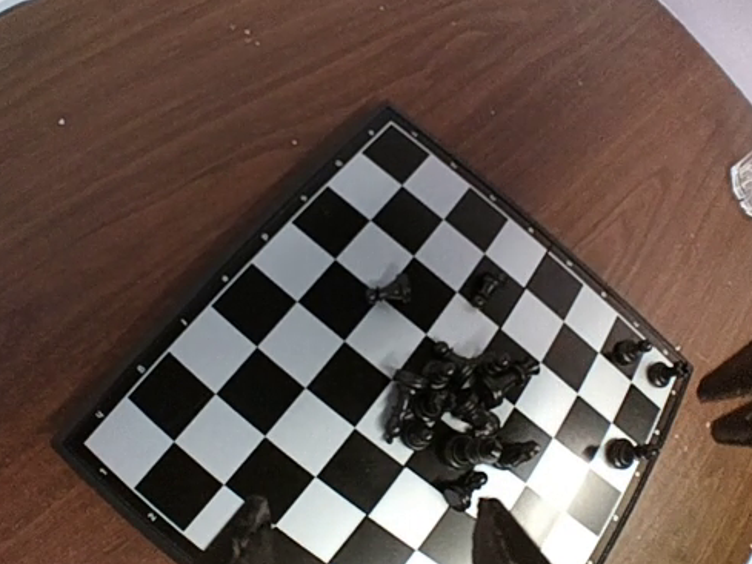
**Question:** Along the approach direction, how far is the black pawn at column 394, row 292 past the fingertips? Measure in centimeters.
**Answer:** around 17.4 cm

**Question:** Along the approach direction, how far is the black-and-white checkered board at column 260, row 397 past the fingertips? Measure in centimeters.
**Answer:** around 13.0 cm

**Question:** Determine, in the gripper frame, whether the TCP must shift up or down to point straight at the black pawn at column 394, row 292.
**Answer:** down

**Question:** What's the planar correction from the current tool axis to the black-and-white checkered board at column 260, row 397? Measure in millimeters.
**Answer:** left 56 mm, then down 77 mm

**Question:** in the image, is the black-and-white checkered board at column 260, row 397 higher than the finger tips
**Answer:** yes

